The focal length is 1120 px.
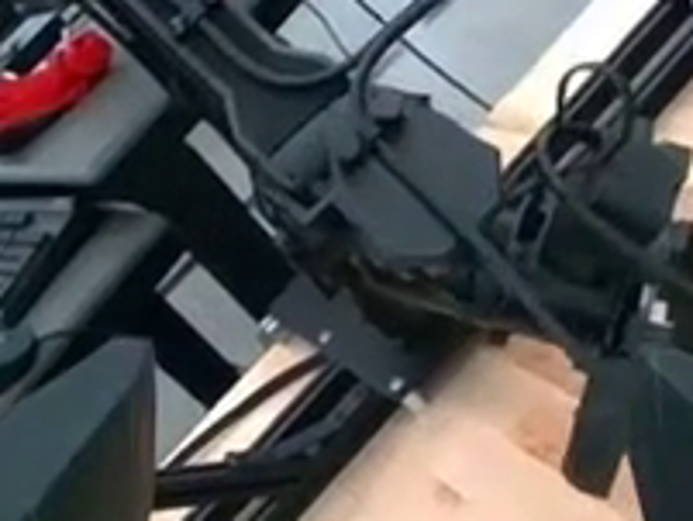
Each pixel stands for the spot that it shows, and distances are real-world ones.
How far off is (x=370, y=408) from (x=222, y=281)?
411 millimetres

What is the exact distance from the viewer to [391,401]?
30.60 inches

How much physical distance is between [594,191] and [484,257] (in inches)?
2.32

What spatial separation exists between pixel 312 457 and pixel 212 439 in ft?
0.49

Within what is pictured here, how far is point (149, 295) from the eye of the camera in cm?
110.6

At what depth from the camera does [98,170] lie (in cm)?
106.1

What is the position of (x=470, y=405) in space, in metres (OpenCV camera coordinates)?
(0.080, 0.094, 0.744)

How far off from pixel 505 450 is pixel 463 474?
0.098ft

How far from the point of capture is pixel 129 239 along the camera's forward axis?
1.12m

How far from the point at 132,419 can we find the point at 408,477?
2.134ft

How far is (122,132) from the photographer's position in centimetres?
107.9

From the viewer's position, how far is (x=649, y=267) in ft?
1.57

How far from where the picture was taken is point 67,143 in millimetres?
1157

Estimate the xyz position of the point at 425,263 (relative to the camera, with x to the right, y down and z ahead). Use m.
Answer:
(0.031, 0.001, 0.457)

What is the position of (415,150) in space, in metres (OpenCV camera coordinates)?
(0.028, -0.046, 0.463)

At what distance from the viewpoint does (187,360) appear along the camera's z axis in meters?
1.42

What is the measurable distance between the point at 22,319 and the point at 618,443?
2.628 feet

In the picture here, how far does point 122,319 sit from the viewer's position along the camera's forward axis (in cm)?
109.6
